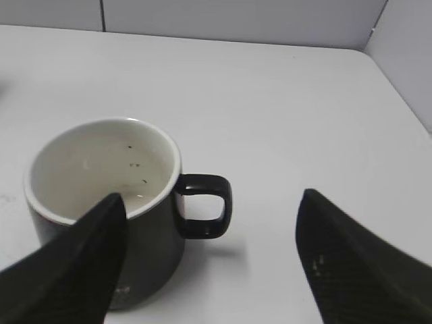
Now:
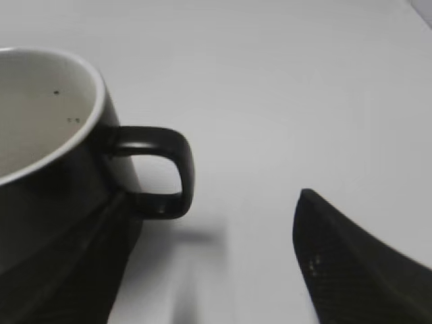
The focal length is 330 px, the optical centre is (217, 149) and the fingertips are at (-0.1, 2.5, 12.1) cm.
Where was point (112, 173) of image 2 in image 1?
[178, 207]
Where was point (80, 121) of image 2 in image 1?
[140, 166]
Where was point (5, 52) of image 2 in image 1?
[99, 121]
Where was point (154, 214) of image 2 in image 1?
[201, 235]
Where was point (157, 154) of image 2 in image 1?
[210, 193]
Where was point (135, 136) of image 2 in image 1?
[194, 181]
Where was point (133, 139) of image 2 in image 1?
[193, 183]
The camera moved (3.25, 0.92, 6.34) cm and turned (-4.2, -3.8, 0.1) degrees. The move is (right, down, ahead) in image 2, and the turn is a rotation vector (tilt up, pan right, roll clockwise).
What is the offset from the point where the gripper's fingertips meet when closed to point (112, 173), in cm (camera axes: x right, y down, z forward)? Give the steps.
Same point in image 1: (178, 207)
Lens distortion: small
Without the rotation = (178, 207) rotated by (4.2, 3.8, -0.1) degrees = (200, 182)
Disparity in x = 200 - 112 = 88 px
Pixels from centre = 200 - 217 = -17 px
Depth = (focal length * move right - pixels from centre * move ahead) / disparity = (330 * 3.25 - (-17) * 6.34) / 88 = (1072.5 - (-107.78)) / 88 = 1180.28 / 88 = 13.4 cm
Right of the camera = (x - centre x) * depth / focal length = (112 - 217) * 13.4 / 330 = -4.3 cm
Down from the camera = (y - centre y) * depth / focal length = (173 - 149) * 13.4 / 330 = 1.0 cm
Offset = (right, down, depth) - fingertips = (-4.3, 1.0, 13.4) - (-0.1, 2.5, 12.1) = (-4.2, -1.5, 1.3) cm
Between the fingers? no
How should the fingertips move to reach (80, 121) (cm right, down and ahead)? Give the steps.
Same point in image 1: (140, 166)
Lens distortion: small
Without the rotation = (140, 166) rotated by (4.2, 3.8, -0.1) degrees = (163, 142)
Disparity in x = 163 - 80 = 83 px
Pixels from centre = 163 - 217 = -54 px
Depth = (focal length * move right - pixels from centre * move ahead) / disparity = (330 * 3.25 - (-54) * 6.34) / 83 = (1072.5 - (-342.36)) / 83 = 1414.86 / 83 = 17.0 cm
Right of the camera = (x - centre x) * depth / focal length = (80 - 217) * 17.0 / 330 = -7.1 cm
Down from the camera = (y - centre y) * depth / focal length = (121 - 149) * 17.0 / 330 = -1.4 cm
Offset = (right, down, depth) - fingertips = (-7.1, -1.4, 17.0) - (-0.1, 2.5, 12.1) = (-7.0, -3.9, 4.9) cm
Between the fingers? no
